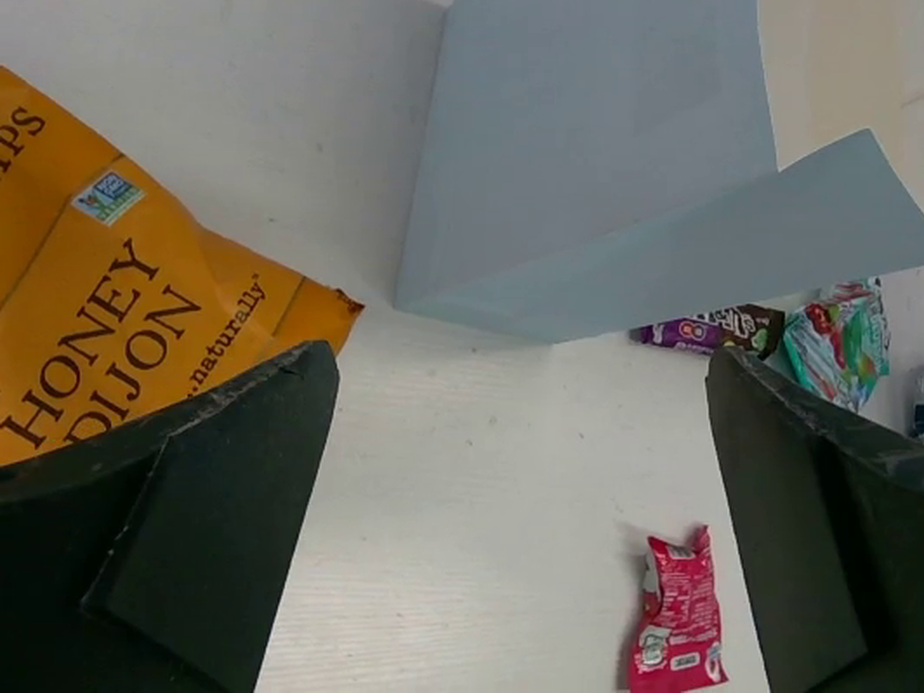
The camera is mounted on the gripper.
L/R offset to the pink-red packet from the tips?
I'd say 9.5 cm right.
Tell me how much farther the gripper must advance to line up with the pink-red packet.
1.4 cm forward.
